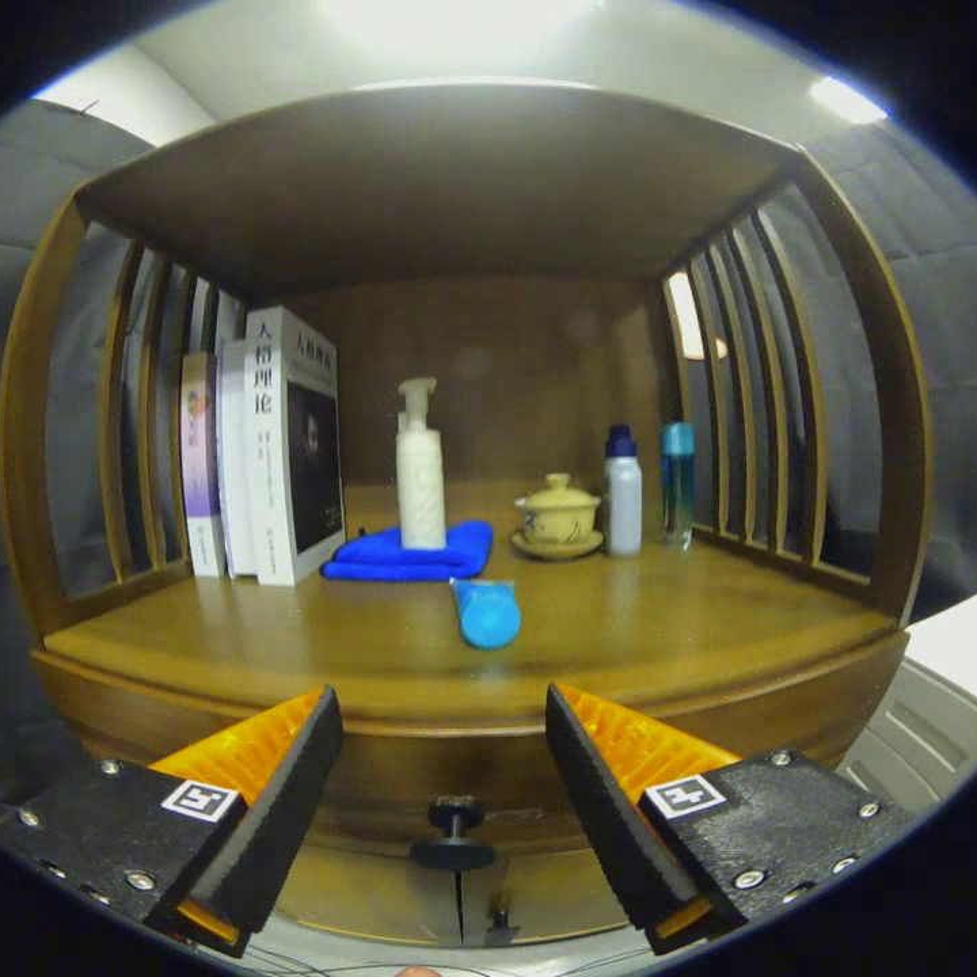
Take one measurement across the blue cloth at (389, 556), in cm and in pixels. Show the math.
Physical size ~ 14.0 cm
Opposite edges: (329, 562), (490, 547)
Apparent size = sqrt((490 - 329)**2 + (562 - 547)**2) = 162 px
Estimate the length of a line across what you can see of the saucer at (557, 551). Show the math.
Physical size ~ 7.9 cm
Opposite edges: (514, 545), (600, 545)
Apparent size = 600 - 514 = 86 px
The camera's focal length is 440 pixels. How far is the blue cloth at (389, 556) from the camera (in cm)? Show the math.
Distance = focal length * physical size / apparent size = 440 * 14.0 / 162 = 38.0 cm
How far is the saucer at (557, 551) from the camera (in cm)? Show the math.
Distance = focal length * physical size / apparent size = 440 * 7.9 / 86 = 40.4 cm
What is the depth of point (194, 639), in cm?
22.6
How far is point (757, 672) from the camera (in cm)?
15.1
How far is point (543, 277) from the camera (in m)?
0.462
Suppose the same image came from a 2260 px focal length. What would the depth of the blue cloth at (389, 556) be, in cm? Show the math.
Distance = focal length * physical size / apparent size = 2260 * 14.0 / 162 = 195.3 cm
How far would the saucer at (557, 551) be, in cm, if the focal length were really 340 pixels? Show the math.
Distance = focal length * physical size / apparent size = 340 * 7.9 / 86 = 31.2 cm
